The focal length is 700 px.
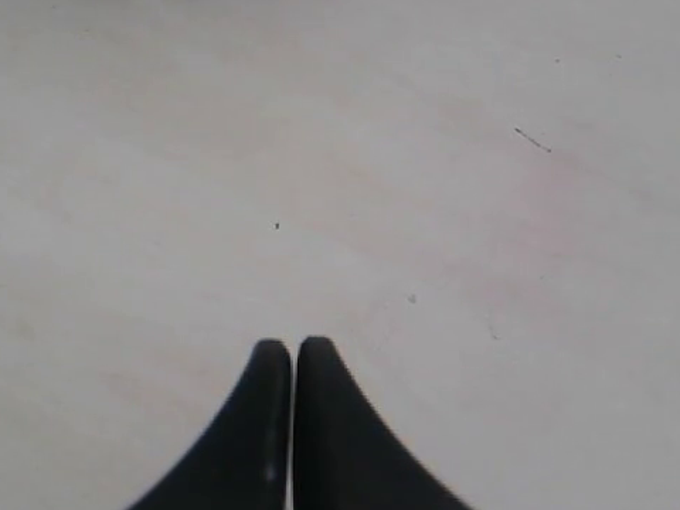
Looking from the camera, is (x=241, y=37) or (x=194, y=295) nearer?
(x=194, y=295)

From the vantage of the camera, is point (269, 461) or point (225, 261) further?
point (225, 261)

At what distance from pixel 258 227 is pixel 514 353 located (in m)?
0.14

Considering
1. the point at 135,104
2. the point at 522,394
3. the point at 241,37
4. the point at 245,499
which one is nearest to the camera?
the point at 245,499

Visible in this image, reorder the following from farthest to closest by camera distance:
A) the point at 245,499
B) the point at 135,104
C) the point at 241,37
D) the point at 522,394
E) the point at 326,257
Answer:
the point at 241,37
the point at 135,104
the point at 326,257
the point at 522,394
the point at 245,499

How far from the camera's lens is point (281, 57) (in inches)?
16.25

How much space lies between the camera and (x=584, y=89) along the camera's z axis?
1.346ft

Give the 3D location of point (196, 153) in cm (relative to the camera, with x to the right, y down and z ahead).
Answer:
(-7.9, -5.5, 37.5)

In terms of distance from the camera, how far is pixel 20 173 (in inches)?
14.25

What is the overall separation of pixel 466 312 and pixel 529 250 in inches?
1.93

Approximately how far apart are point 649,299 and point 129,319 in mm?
247

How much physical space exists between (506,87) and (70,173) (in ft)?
0.82

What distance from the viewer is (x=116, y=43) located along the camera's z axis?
410 millimetres

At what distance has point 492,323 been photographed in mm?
338

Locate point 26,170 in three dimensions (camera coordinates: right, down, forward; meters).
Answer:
(-0.167, -0.045, 0.363)

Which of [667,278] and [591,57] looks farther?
[591,57]

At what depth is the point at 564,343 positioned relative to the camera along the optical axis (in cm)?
33.5

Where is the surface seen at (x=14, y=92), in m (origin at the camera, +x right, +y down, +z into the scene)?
(-0.186, -0.093, 0.388)

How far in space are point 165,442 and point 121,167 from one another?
0.15 m

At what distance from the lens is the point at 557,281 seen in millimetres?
350

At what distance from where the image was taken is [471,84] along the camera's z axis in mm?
409

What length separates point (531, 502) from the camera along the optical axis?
30.1 cm

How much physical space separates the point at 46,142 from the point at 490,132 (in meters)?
0.25
